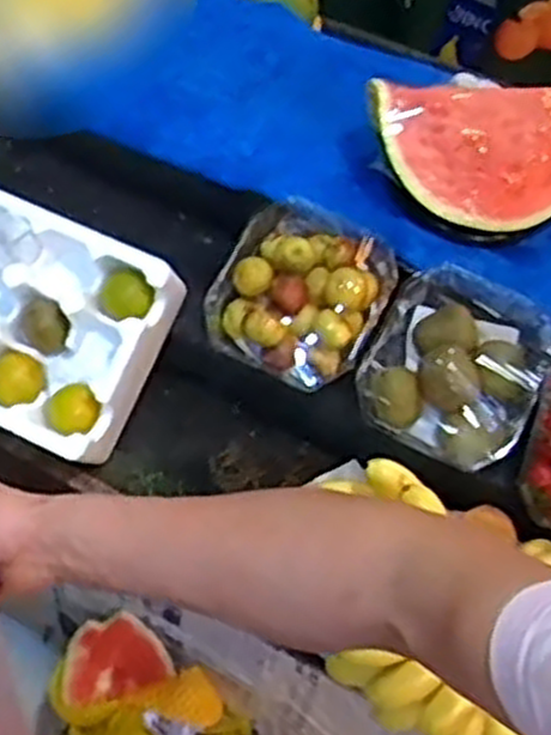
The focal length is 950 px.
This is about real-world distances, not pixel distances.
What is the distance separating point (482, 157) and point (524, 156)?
4.2 centimetres

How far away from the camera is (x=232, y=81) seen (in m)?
0.99

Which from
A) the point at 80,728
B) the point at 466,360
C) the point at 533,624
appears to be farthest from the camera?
the point at 80,728

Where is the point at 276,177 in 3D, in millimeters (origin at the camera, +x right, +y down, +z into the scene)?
(1, -179, 883)

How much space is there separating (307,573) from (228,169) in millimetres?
458

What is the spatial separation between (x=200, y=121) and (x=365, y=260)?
0.23m

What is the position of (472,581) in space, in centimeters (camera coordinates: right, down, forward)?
(10.3, 11.1, 51.9)

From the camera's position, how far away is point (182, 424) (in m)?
0.93

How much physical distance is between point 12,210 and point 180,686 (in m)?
0.74

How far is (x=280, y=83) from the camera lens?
3.286 feet

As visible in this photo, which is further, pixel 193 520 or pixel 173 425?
pixel 173 425

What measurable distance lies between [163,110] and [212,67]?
0.331ft

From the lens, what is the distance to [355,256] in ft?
2.81

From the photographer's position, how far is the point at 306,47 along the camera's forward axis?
40.74 inches

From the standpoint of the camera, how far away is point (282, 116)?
3.132ft

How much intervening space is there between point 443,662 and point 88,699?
96.9 centimetres

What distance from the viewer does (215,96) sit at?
96.0 cm

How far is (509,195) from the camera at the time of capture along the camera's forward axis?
85.2 centimetres

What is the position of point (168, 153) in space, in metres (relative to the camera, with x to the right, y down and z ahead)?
(-0.104, -0.207, 0.902)

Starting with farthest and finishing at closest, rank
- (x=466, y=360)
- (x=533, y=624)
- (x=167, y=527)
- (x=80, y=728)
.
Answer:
(x=80, y=728) > (x=466, y=360) > (x=167, y=527) > (x=533, y=624)

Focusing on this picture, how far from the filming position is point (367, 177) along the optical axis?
895 mm

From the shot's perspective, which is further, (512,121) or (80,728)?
(80,728)
